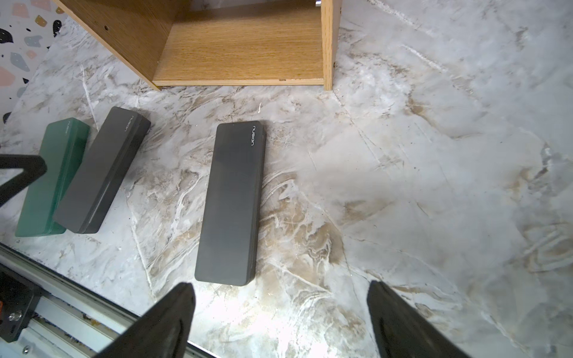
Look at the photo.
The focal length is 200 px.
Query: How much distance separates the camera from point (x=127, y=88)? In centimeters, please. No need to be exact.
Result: Point (x=127, y=88) sits about 40cm away.
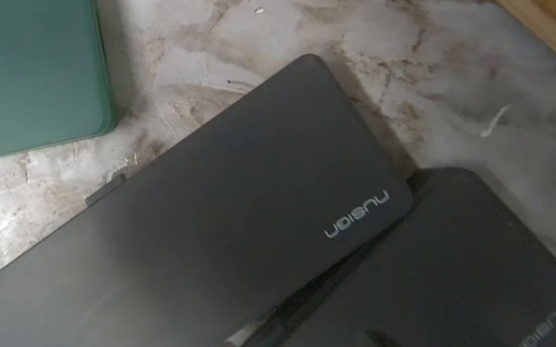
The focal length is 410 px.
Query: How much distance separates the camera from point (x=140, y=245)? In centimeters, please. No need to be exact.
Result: Point (x=140, y=245) sits about 15cm away.
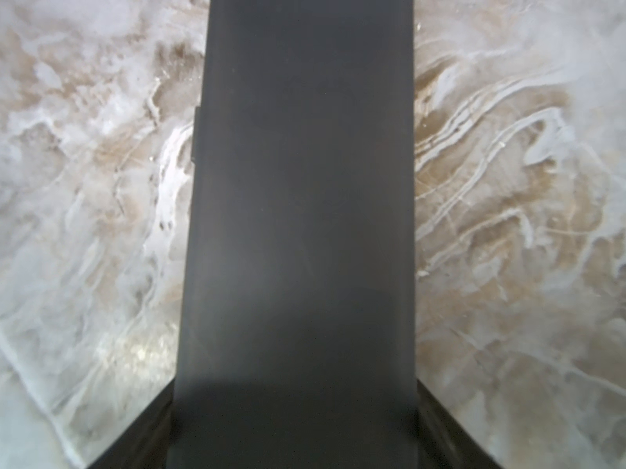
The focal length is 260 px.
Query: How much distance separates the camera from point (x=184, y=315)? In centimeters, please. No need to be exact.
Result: Point (x=184, y=315) sits about 7cm away.
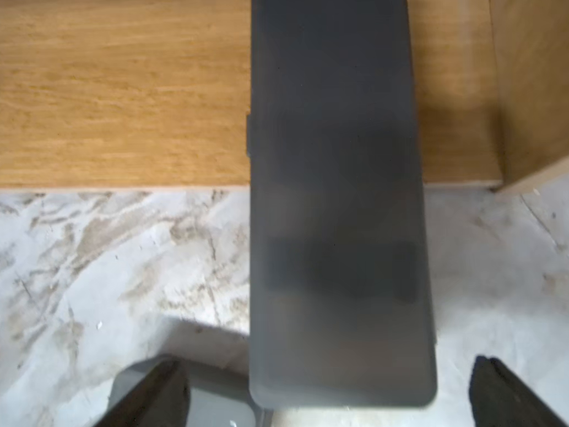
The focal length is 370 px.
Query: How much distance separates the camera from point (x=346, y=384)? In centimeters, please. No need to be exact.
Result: Point (x=346, y=384) sits about 14cm away.
